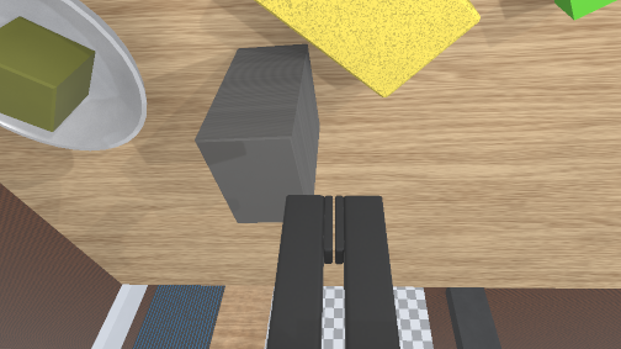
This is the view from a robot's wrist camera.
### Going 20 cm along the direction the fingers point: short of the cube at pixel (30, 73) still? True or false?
False.

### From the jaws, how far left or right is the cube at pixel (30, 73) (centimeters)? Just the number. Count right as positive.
-16.4

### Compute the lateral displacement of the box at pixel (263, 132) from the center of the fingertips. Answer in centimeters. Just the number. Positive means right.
-3.2

